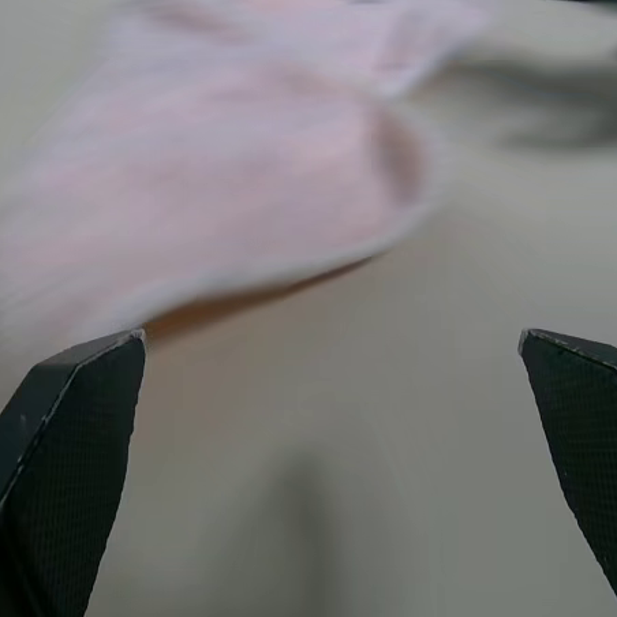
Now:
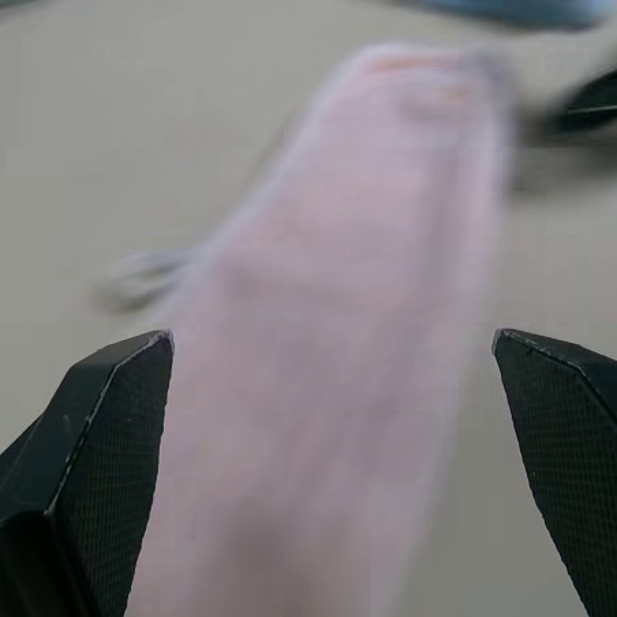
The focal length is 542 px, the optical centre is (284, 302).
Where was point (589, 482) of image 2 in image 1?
on the gripper
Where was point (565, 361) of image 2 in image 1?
on the gripper
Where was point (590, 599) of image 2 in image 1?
on the gripper
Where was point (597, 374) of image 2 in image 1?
on the gripper
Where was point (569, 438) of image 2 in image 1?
on the gripper
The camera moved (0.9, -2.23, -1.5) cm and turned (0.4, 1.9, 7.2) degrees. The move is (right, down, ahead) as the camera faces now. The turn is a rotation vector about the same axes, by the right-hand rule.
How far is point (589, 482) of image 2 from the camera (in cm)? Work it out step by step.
Same point in image 1: it moves with the camera, so can't triangulate
Depth ≈ 7.1 cm
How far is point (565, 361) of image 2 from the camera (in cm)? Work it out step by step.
Same point in image 1: it moves with the camera, so can't triangulate
Depth ≈ 7.8 cm
